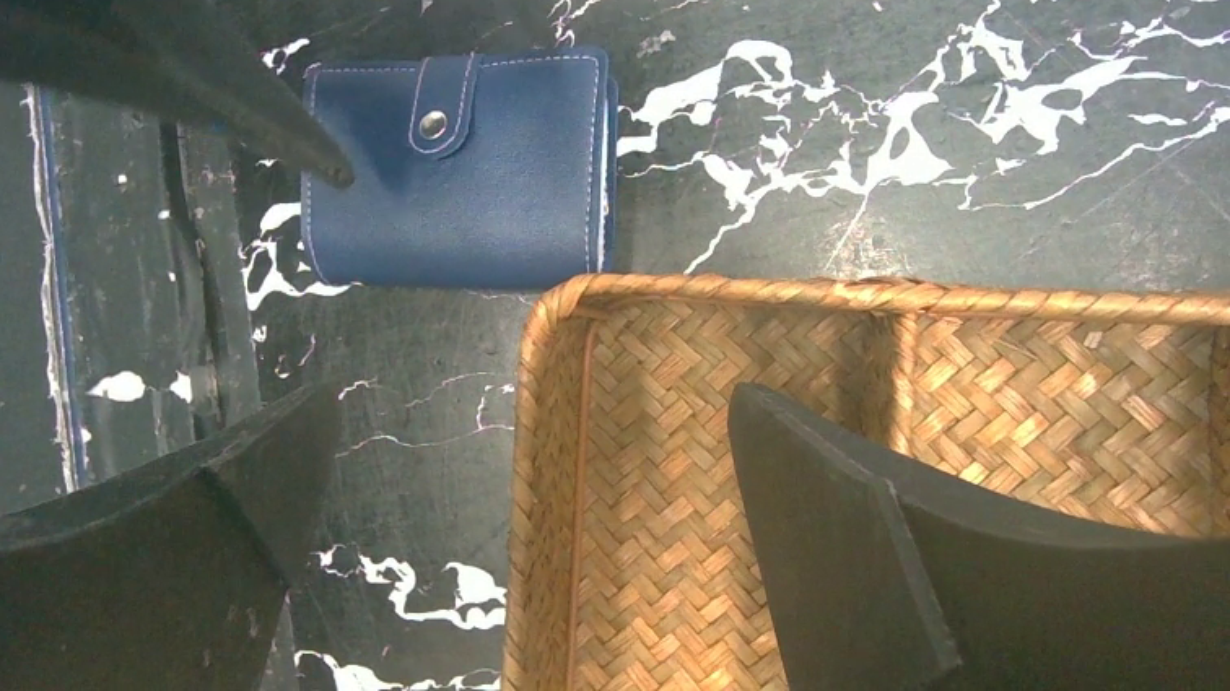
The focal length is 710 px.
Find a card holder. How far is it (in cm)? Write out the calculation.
Pixel: (461, 171)
Edges: (459, 56), (459, 288)
Size in the image = 288 - 56 = 232 px
Real size ~ 7.4 cm
Depth = focal length * real size / size in the image = 710 * 7.4 / 232 = 22.6 cm
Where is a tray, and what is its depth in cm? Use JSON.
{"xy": [827, 298], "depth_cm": 15.4}
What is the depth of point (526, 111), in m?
0.217
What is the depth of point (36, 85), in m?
0.141
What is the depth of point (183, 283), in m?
0.296
